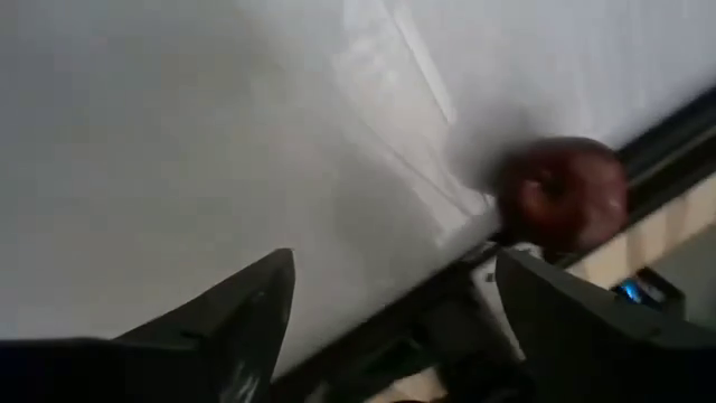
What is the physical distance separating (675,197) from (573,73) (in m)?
0.172

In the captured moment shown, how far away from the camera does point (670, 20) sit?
0.218 metres

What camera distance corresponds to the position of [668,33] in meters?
0.222

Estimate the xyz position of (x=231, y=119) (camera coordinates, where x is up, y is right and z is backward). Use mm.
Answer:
(40, -62, -171)

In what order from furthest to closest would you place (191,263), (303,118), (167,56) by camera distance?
(191,263), (303,118), (167,56)

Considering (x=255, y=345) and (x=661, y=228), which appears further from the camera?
(x=661, y=228)

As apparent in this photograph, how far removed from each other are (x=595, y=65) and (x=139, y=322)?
31.5 cm

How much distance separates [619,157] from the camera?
264mm

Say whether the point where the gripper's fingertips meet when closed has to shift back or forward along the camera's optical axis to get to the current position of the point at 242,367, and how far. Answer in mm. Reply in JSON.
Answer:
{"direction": "back", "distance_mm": 36}

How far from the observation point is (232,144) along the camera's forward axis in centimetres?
17.7

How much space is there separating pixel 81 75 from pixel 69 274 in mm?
105

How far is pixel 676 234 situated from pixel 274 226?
372 mm

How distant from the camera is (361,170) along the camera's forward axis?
8.18 inches

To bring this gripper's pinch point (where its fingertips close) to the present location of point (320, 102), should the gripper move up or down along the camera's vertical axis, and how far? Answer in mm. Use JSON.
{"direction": "up", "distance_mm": 68}

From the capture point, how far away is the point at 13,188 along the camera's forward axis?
0.158 metres

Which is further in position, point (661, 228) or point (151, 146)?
point (661, 228)

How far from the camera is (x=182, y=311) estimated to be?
0.225 ft

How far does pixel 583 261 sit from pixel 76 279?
14.20 inches

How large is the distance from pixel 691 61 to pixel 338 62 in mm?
242

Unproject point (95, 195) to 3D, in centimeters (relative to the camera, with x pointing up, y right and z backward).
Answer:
(0.4, -12.5, -16.9)

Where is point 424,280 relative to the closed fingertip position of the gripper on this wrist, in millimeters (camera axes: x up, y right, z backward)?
(-39, 36, -164)

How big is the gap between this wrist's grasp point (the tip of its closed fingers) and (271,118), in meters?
0.105

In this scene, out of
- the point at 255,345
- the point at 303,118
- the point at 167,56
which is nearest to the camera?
the point at 255,345

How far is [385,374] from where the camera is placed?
28.2 cm

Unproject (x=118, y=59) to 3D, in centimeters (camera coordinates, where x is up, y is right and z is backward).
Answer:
(5.8, -9.8, -14.5)

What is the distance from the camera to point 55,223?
17.0 centimetres

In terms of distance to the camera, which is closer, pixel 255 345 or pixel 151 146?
pixel 255 345
